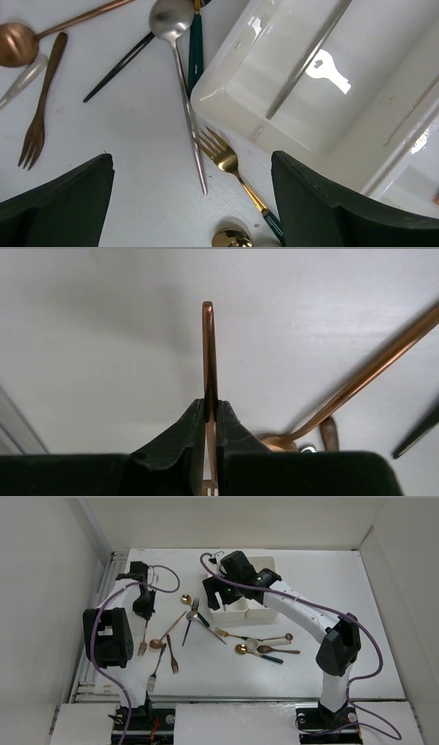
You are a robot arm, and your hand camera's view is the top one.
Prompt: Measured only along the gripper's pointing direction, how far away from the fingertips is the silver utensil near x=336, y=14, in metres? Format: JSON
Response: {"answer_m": 0.175}

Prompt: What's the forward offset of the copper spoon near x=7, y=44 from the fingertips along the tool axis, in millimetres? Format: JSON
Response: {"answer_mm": 194}

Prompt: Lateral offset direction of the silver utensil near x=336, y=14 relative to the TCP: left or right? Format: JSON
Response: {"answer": "right"}

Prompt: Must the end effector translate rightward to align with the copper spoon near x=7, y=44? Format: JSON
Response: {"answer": false}

